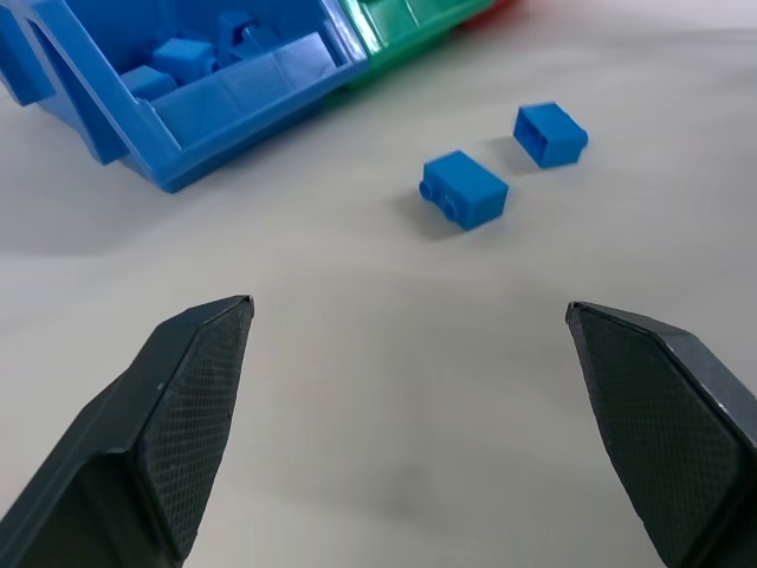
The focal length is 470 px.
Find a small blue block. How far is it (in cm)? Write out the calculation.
Position in the image: (458, 184)
Edges: (425, 164), (497, 215)
Size in pixels = √((497 − 425)² + (215 − 164)²) = 88 px
Actual size ≈ 3.8 cm
Depth = focal length × actual size ÷ size in pixels = 470 × 3.8 ÷ 88 = 20.3 cm
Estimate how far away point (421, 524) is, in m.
0.11
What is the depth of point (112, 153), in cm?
21.3
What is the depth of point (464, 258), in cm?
18.7
